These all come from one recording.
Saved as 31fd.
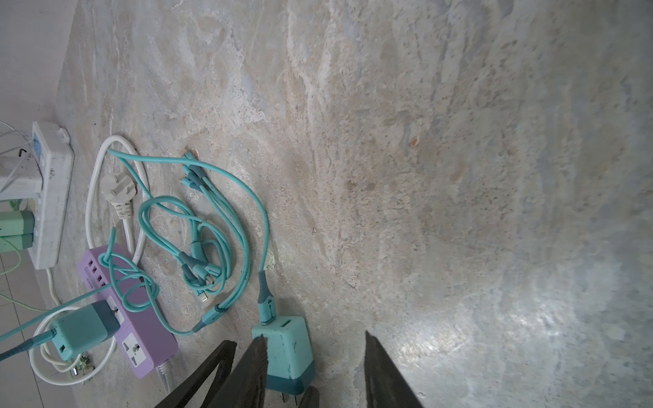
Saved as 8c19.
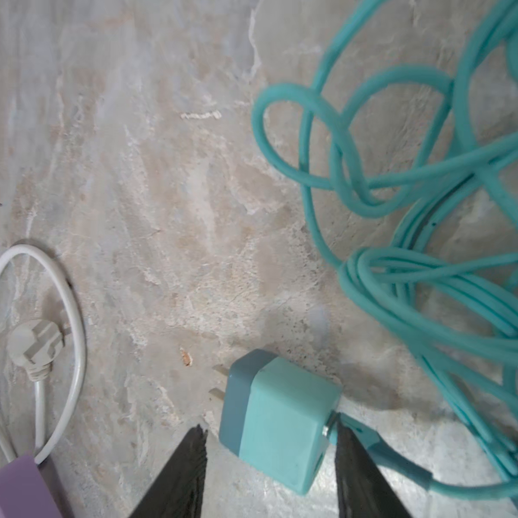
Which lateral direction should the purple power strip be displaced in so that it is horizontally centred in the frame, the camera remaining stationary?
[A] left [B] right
[B]
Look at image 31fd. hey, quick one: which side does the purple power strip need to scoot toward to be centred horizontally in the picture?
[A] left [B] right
[B]
